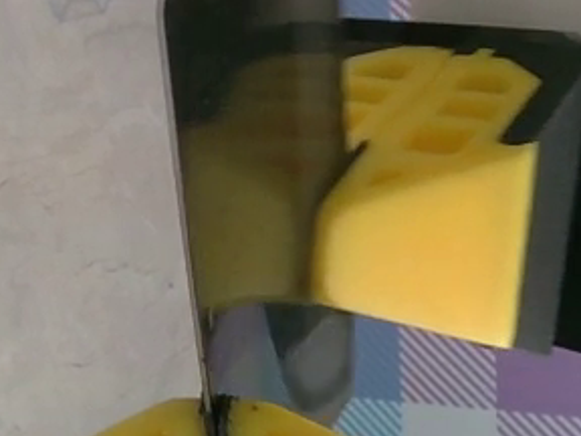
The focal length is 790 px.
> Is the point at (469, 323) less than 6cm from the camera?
no
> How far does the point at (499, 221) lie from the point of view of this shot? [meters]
0.124
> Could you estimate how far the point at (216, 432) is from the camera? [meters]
0.082
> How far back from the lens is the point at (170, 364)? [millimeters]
674
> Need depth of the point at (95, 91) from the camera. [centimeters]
54.8
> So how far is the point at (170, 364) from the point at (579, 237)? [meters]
0.535
